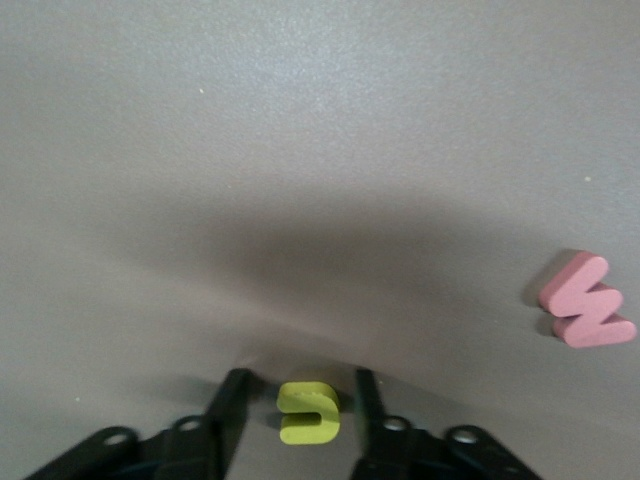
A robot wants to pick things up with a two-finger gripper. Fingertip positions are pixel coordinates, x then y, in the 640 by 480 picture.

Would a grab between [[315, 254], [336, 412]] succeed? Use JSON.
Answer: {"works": false, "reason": "finger_hits_object"}

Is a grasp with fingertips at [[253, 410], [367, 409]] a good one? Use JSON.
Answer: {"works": true}

